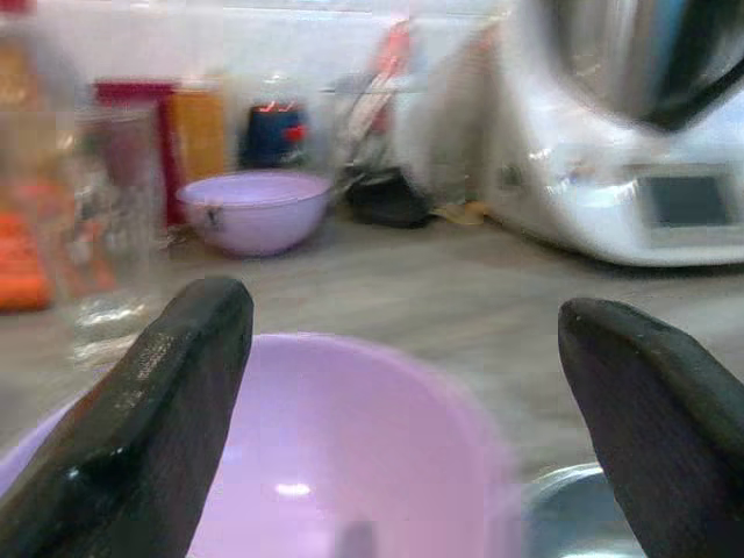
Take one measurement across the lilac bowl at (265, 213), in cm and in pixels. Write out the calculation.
Physical span ≈ 12.9 cm
Opposite edges: (186, 213), (323, 213)
Span in the image = 323 - 186 = 137 px
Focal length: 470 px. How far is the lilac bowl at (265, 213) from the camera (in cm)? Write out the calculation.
Depth = focal length · physical span / span in the image = 470 · 12.9 / 137 = 44.3 cm
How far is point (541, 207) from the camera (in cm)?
44.7
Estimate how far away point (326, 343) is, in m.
0.198
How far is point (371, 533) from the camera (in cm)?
16.4
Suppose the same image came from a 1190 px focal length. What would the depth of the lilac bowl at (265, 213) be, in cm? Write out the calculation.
Depth = focal length · physical span / span in the image = 1190 · 12.9 / 137 = 112.1 cm
